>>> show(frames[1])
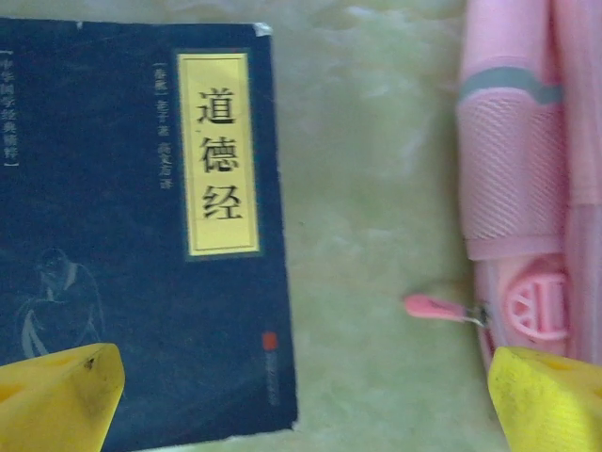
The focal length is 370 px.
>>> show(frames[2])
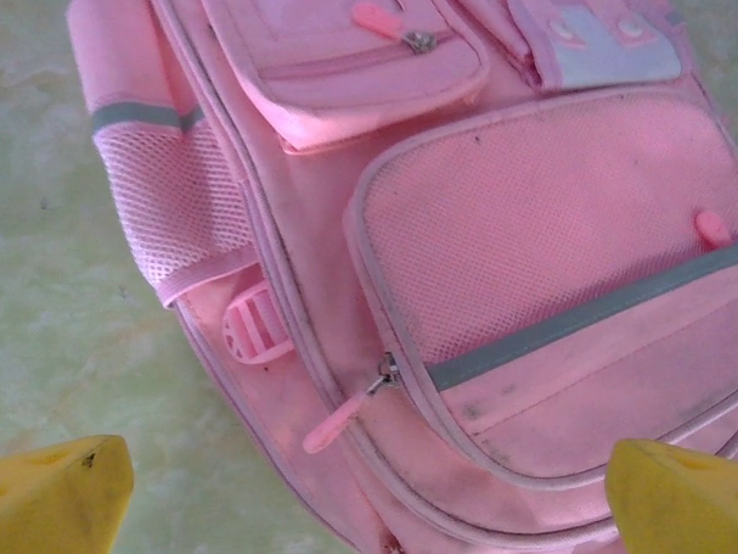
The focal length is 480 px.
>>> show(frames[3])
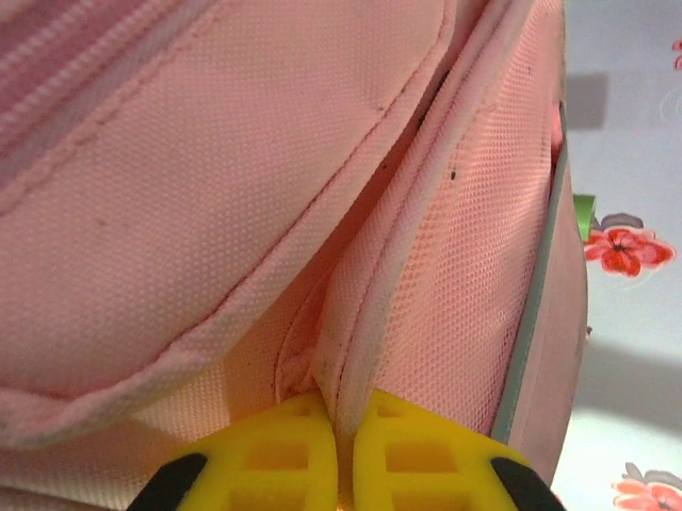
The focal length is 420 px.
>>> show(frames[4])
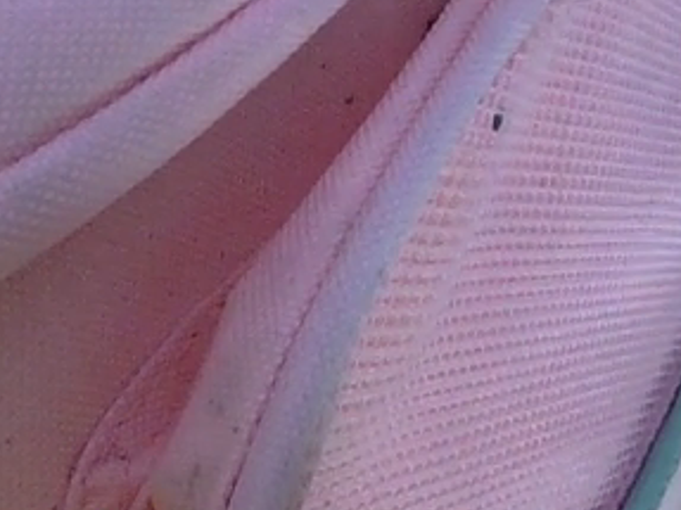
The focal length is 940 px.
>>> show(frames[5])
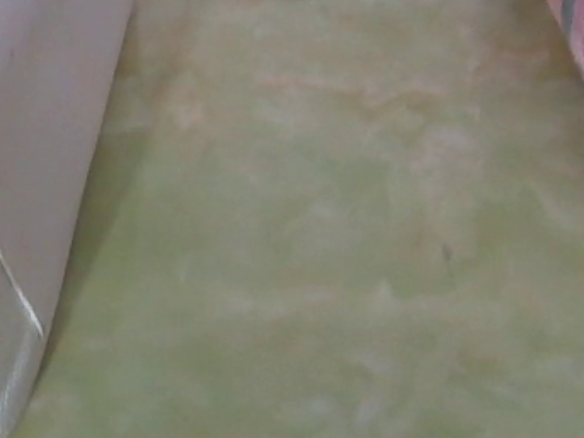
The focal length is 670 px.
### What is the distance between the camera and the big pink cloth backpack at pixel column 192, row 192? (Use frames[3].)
Around 62 millimetres.

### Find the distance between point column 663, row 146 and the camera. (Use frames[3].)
Around 547 millimetres.

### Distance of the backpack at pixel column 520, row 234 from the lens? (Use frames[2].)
Around 199 millimetres.

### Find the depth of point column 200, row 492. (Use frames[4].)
Around 80 millimetres.

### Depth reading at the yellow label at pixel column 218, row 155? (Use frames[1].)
Around 167 millimetres.

